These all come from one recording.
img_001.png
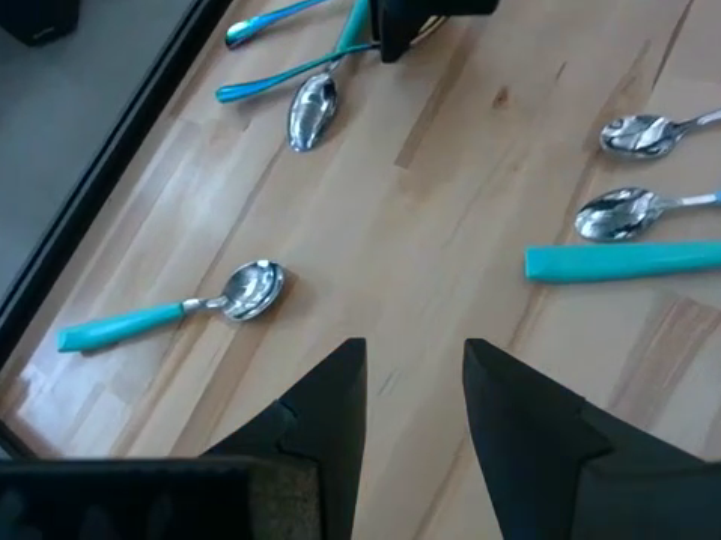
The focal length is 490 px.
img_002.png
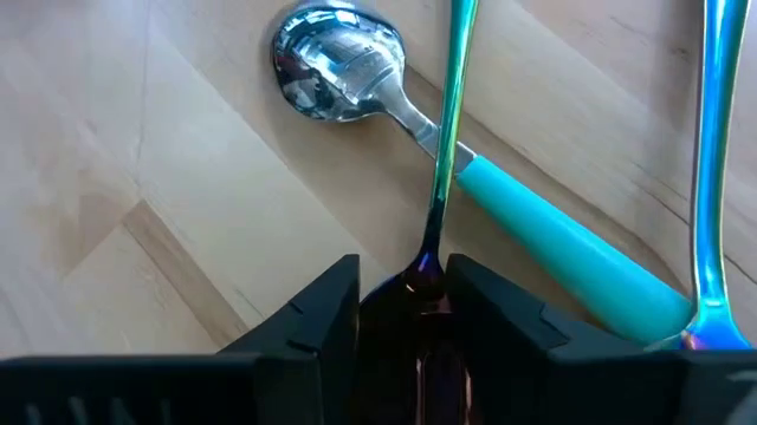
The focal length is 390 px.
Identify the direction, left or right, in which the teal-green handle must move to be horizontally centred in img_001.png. left
